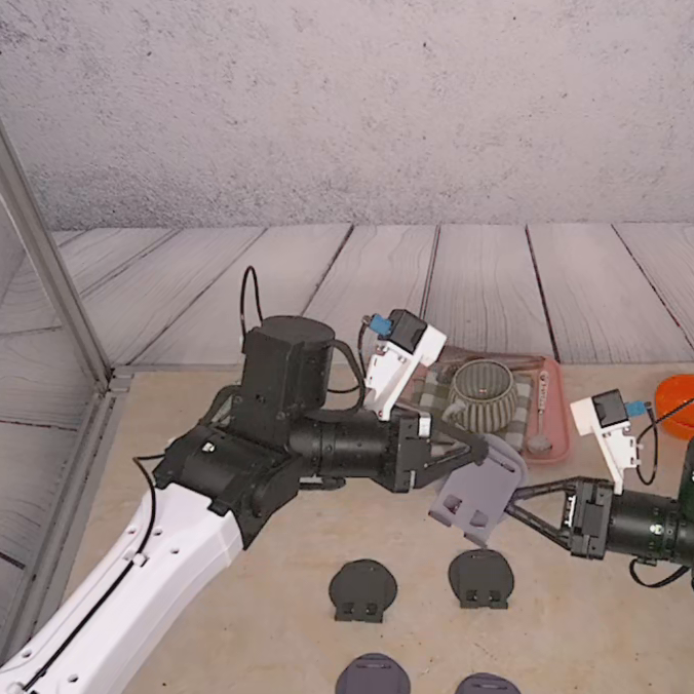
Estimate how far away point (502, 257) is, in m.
1.123
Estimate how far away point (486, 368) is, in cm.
114.4
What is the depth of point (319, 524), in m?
1.053
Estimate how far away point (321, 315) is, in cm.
119.4
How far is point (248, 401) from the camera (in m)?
0.572
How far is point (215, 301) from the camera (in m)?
1.170
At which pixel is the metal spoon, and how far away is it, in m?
(537, 446), 1.109 m
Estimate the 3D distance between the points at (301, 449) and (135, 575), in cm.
16.8
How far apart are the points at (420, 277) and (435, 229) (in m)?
0.083
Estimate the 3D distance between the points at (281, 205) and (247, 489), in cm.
63.4
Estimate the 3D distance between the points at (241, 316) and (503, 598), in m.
0.548
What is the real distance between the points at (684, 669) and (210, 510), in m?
0.645
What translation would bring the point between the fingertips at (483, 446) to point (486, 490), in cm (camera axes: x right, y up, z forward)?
0.4, -4.0, 1.3
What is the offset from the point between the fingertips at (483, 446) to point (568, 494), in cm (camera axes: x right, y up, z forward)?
7.5, -4.3, -0.5
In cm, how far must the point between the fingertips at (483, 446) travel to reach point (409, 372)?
10.4
